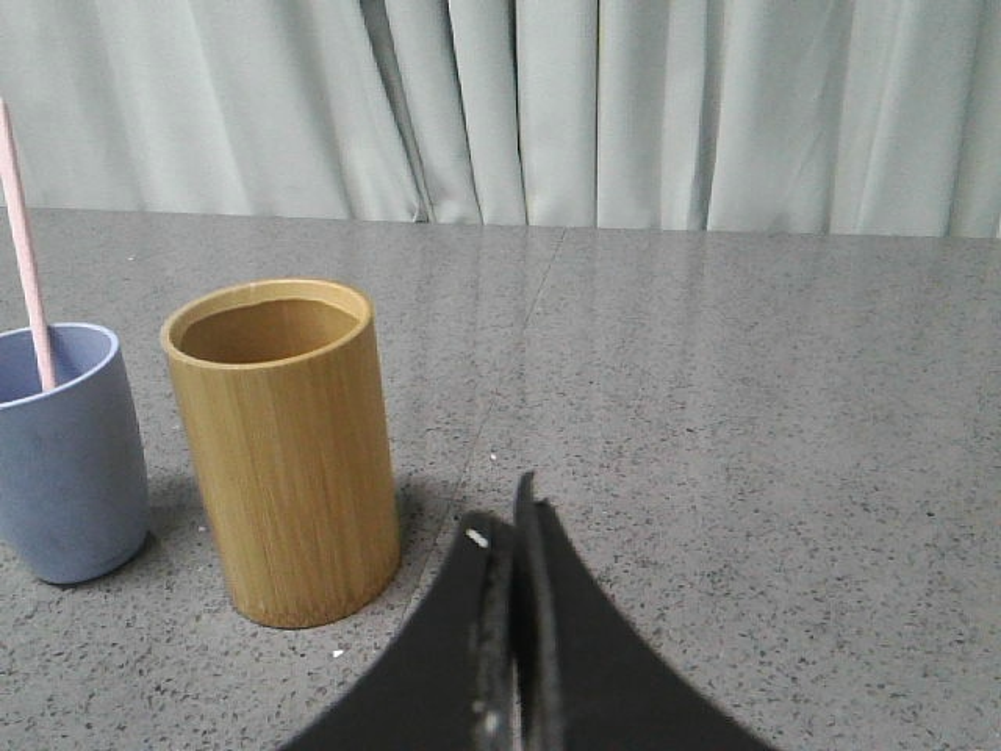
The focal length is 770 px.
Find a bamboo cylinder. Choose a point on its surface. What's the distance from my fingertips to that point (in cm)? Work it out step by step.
Where the fingertips would meet: pixel (515, 569), depth ≈ 11.7 cm
Bamboo cylinder: pixel (310, 446), depth ≈ 29.4 cm
Forward = object depth − fingertip depth = 29.4 − 11.7 = 17.7 cm
Right of the fingertips ≈ -7.3 cm
Down from the fingertips ≈ 0.2 cm
Distance = √(forward² + right² + down²) = √(17.7² + (-7.3)² + 0.2²) = 19.1 cm
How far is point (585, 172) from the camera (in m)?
0.756
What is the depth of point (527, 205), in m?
0.791
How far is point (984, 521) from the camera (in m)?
0.375
